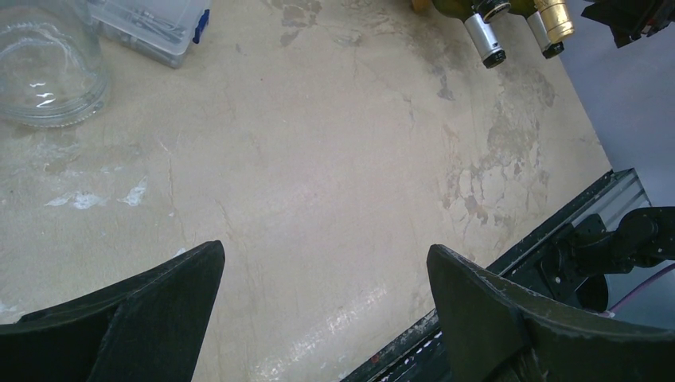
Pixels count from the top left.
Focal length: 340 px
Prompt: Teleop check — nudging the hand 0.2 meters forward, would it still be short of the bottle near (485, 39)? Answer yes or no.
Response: yes

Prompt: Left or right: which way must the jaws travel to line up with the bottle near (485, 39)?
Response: right

